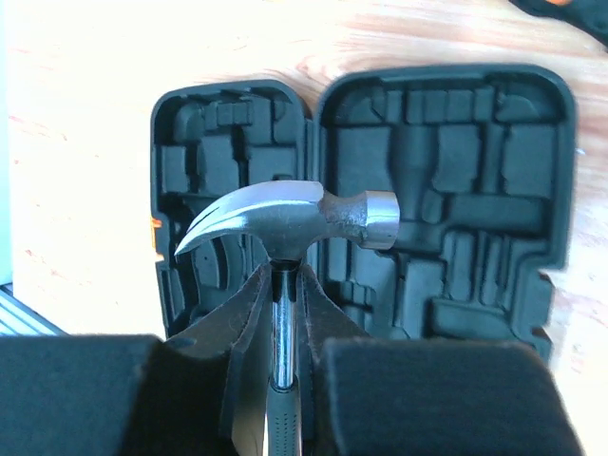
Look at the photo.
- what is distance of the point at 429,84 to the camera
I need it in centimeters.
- Somewhere near 21.7 centimeters.
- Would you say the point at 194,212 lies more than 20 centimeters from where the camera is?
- yes
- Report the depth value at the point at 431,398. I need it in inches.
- That's 1.2 inches.
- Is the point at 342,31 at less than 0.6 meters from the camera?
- yes
